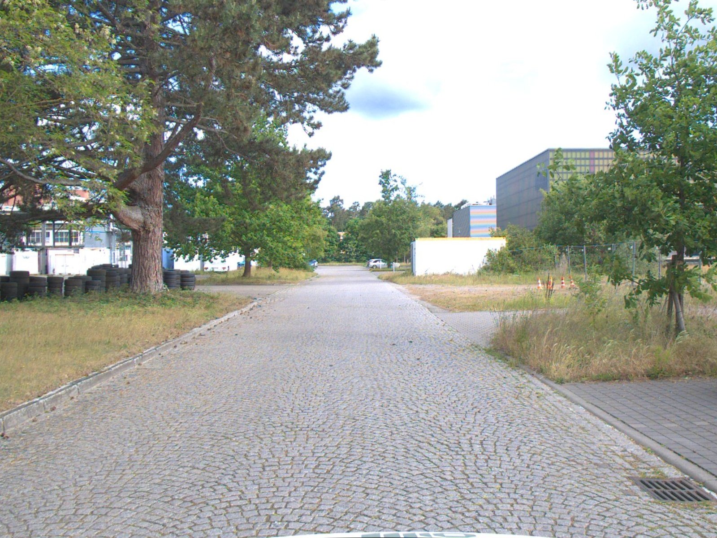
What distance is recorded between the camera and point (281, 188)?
2871cm

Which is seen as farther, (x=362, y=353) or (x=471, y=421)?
(x=362, y=353)

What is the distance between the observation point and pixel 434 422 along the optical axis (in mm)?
7111

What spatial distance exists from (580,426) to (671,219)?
4050mm

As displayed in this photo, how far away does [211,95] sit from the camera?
49.3 feet

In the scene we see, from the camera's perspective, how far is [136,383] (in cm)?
999

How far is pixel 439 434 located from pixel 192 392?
11.5 feet

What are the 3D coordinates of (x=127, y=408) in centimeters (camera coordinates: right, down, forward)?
(-259, 149, 821)

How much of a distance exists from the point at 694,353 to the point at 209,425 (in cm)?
655

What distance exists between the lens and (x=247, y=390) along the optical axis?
8.91 meters

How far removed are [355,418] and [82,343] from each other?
637 centimetres

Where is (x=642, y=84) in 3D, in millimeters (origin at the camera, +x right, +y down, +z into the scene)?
(4712, -2904, 11831)

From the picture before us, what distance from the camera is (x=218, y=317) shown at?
19607mm

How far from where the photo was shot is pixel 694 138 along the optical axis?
34.0 ft

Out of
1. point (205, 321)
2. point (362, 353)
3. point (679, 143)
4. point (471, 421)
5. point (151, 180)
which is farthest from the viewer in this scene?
point (151, 180)

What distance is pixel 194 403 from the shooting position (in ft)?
27.2

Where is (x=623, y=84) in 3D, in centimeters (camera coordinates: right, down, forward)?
(428, -283, 1156)

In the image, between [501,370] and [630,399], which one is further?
[501,370]

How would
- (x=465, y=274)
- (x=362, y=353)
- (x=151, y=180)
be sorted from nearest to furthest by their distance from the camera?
(x=362, y=353), (x=151, y=180), (x=465, y=274)

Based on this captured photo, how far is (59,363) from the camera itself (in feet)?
33.1

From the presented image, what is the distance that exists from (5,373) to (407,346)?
661 centimetres

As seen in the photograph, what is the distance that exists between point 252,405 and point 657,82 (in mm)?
7786

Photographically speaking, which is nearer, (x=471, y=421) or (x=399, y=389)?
(x=471, y=421)
